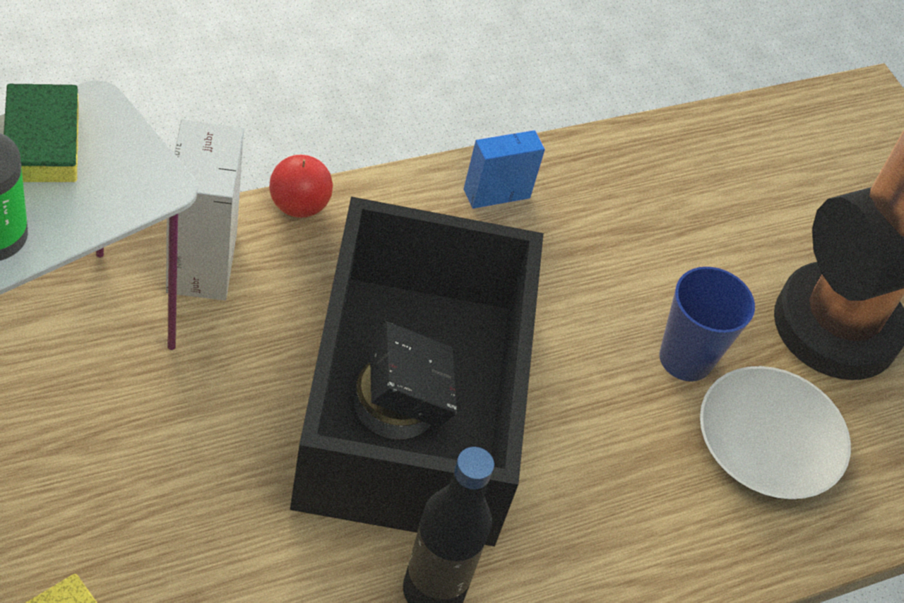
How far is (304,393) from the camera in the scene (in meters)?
1.512

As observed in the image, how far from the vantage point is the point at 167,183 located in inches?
52.62

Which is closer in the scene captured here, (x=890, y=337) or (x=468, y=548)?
(x=468, y=548)

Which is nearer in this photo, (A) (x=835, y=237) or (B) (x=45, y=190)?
(B) (x=45, y=190)

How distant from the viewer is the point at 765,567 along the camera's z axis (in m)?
1.475

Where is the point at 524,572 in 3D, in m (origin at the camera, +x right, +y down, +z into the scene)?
(0.069, 0.259, 1.429)

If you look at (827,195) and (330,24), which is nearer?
(827,195)

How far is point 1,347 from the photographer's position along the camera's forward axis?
1.488 metres

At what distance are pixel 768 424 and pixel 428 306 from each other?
0.379 meters

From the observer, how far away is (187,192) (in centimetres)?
133.4

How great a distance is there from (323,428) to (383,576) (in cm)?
16.8

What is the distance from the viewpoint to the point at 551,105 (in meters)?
3.120

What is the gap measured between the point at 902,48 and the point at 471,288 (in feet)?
7.049

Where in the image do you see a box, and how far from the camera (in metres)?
(210,209), 1.449 metres

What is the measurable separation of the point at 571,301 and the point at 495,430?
203 millimetres

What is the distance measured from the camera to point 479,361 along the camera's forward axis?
1.566m

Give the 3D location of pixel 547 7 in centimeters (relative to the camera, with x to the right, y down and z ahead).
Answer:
(21.1, -64.8, 330.2)

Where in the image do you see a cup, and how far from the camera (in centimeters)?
(710, 308), 159.1 centimeters

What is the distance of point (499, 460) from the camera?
141.3 centimetres
